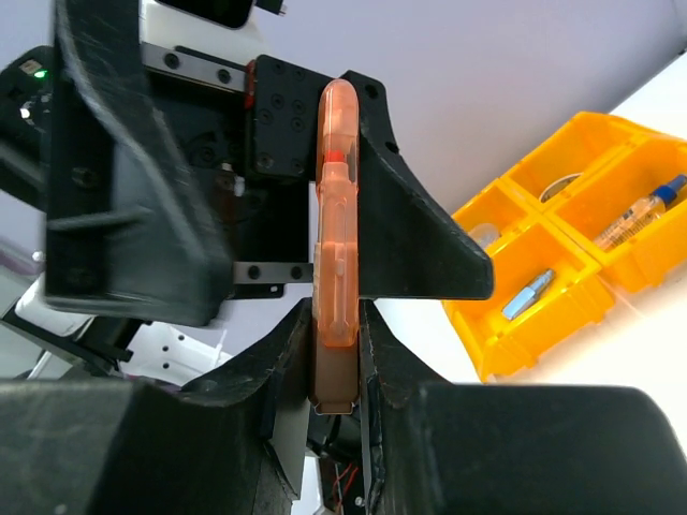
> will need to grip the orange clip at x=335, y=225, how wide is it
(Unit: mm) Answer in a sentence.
The span of the orange clip at x=335, y=225 from edge to edge is 12 mm.
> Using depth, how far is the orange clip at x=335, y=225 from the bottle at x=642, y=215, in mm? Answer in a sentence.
The distance from the orange clip at x=335, y=225 to the bottle at x=642, y=215 is 492 mm.
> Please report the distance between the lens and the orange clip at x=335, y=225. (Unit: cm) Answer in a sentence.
The orange clip at x=335, y=225 appears at a camera distance of 12.3 cm.
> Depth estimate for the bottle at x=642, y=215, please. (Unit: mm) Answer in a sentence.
The bottle at x=642, y=215 is at a depth of 478 mm.
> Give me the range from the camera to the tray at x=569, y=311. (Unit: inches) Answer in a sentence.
The tray at x=569, y=311 appears at a camera distance of 17.7 in.
